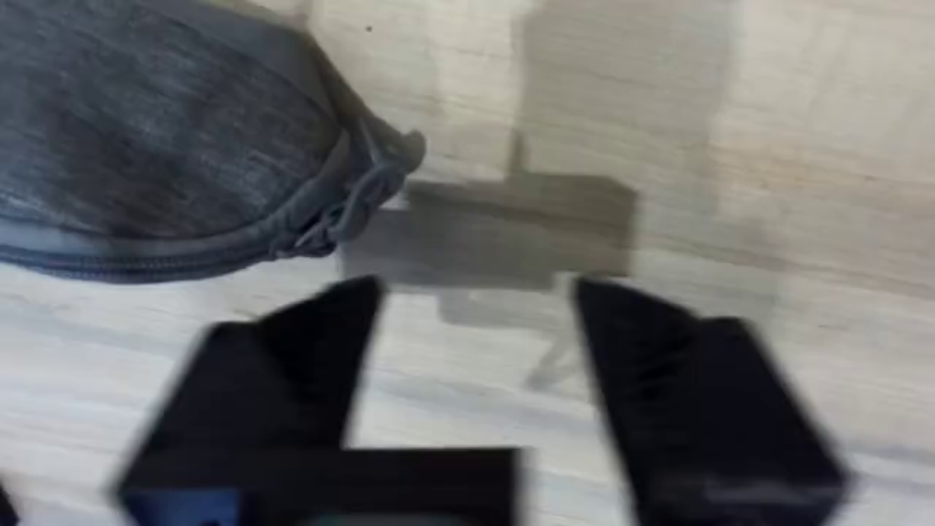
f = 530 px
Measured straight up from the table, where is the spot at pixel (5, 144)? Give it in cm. 7.7
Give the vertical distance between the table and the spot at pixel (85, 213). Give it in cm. 8.2
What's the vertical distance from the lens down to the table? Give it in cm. 18.6
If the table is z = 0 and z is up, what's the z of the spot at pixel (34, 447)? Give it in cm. 0.0
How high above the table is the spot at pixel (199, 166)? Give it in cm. 6.3
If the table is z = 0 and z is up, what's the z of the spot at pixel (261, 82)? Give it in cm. 3.4
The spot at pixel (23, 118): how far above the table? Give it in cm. 7.1
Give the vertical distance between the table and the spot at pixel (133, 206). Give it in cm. 7.7
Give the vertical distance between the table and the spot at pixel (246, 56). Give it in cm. 3.0
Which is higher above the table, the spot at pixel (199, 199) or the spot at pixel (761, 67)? spot at pixel (199, 199)
